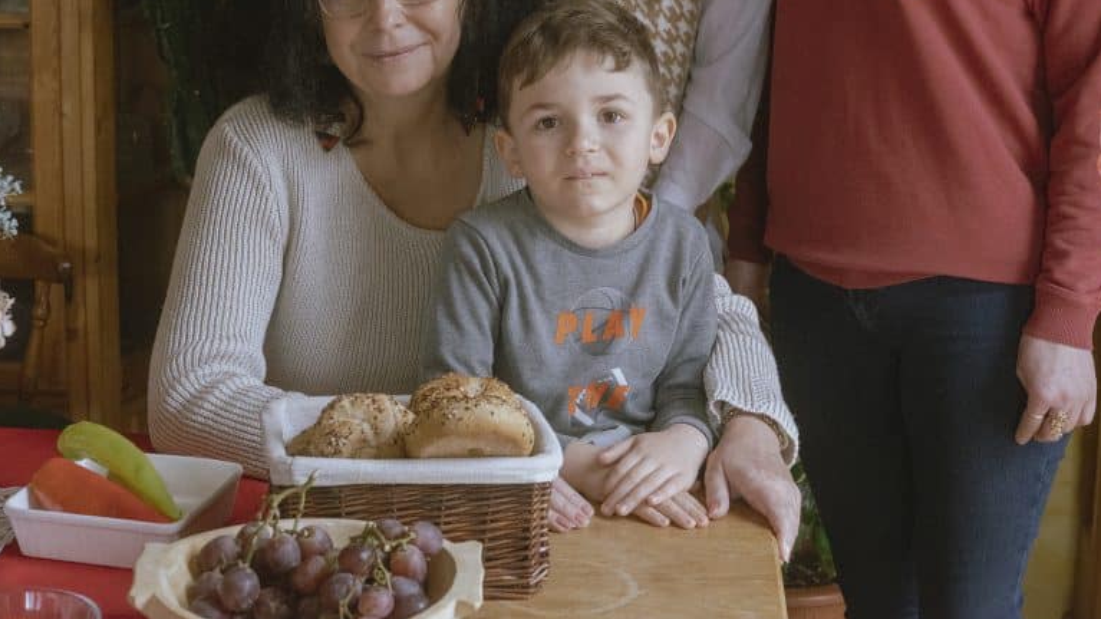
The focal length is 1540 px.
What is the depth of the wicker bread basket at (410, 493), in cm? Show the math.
Edge pixels: (267, 465), (559, 471)
True size ≈ 21.3 cm
Apparent size = sqrt((559 - 267)^2 + (471 - 465)^2) = 292 px
Distance from the camera = focal length * true size / apparent size = 1540 * 21.3 / 292 = 112.3 cm
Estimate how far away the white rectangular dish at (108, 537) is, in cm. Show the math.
Edge pixels: (12, 535), (240, 477)
True size ≈ 18.9 cm
Apparent size = sqrt((240 - 12)^2 + (535 - 477)^2) = 235 px
Distance from the camera = focal length * true size / apparent size = 1540 * 18.9 / 235 = 123.9 cm
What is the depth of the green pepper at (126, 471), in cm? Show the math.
Edge pixels: (58, 440), (181, 511)
True size ≈ 11.9 cm
Apparent size = sqrt((181 - 58)^2 + (511 - 440)^2) = 142 px
Distance from the camera = focal length * true size / apparent size = 1540 * 11.9 / 142 = 129.1 cm
